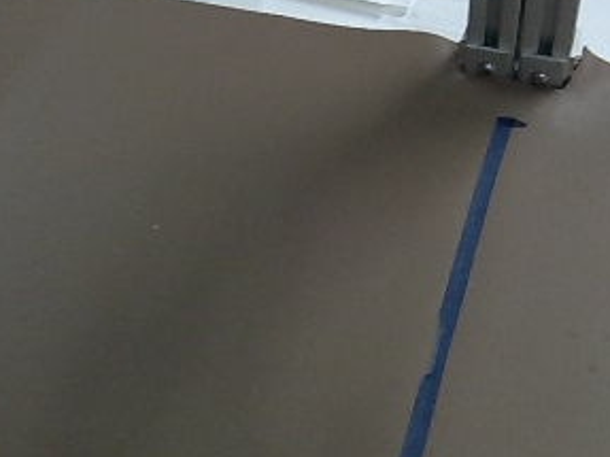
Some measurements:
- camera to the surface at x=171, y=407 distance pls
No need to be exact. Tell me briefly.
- From the lens, the surface at x=171, y=407 is about 478mm away.
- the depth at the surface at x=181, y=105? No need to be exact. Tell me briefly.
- The camera sees the surface at x=181, y=105 at a depth of 607mm.
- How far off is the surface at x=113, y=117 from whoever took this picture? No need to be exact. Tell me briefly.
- From the lens, the surface at x=113, y=117 is about 605mm away.
